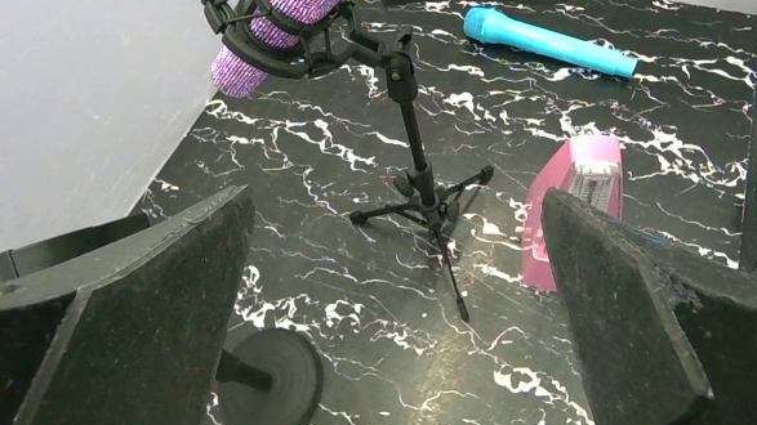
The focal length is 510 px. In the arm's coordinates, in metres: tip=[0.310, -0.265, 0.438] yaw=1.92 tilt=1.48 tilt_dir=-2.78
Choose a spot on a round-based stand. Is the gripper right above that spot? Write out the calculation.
Round-based stand: pixel (271, 416)
Going straight down, the gripper lands at: (458, 398)
Error right in the image ≈ -0.185 m
Error up in the image ≈ -0.016 m
Image right, in the arm's axes = (cos(yaw), sin(yaw)) = (cos(1.92), sin(1.92)) = (-0.342, 0.940)
Image up, in the arm's axes = (-sin(yaw), cos(yaw)) = (-0.940, -0.342)
Move = error right * image right + error up * image up = -0.185 * (-0.342, 0.940) + (-0.016) * (-0.940, -0.342) = (0.078, -0.168) m
New position = tip + move = (0.310, -0.265) + (0.078, -0.168) = (0.388, -0.433) m
Length of the move = sqrt(0.078^2 + (-0.168)^2) = 0.185 m
Lined up (within 0.02 m)? 0.185 >= 0.02, so no
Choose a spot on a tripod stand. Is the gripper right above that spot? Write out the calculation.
Tripod stand: pixel (431, 205)
Going straight down, the gripper lands at: (458, 398)
Error right in the image ≈ -0.014 m
Error up in the image ≈ 0.165 m
Image right, in the arm's axes = (cos(yaw), sin(yaw)) = (cos(1.92), sin(1.92)) = (-0.342, 0.940)
Image up, in the arm's axes = (-sin(yaw), cos(yaw)) = (-0.940, -0.342)
Move = error right * image right + error up * image up = -0.014 * (-0.342, 0.940) + 0.165 * (-0.940, -0.342) = (-0.150, -0.070) m
New position = tip + move = (0.310, -0.265) + (-0.150, -0.070) = (0.160, -0.335) m
Length of the move = sqrt((-0.150)^2 + (-0.070)^2) = 0.166 m
Lined up (within 0.02 m)? 0.166 >= 0.02, so no
